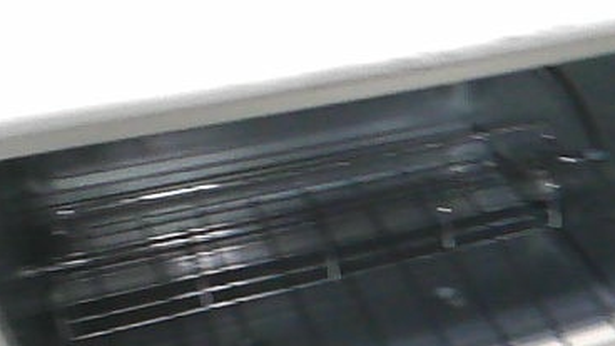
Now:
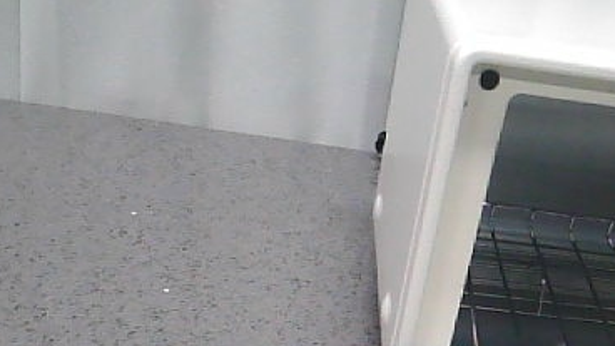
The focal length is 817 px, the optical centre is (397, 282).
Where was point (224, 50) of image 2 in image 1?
out of view
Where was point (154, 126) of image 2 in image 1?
out of view
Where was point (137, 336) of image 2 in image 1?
out of view
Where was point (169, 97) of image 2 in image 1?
out of view
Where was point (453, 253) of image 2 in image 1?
out of view
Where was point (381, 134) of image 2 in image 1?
out of view
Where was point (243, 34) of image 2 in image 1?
out of view
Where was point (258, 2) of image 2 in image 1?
out of view
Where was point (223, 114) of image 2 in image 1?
out of view
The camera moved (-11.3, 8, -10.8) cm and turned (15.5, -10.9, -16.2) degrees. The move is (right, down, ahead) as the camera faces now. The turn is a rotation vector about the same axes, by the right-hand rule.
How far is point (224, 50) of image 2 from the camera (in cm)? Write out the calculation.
In image 1: out of view, so can't triangulate
Estimated depth ≈ 69.8 cm
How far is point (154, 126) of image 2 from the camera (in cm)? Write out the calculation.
In image 1: out of view, so can't triangulate
Estimated depth ≈ 71.2 cm
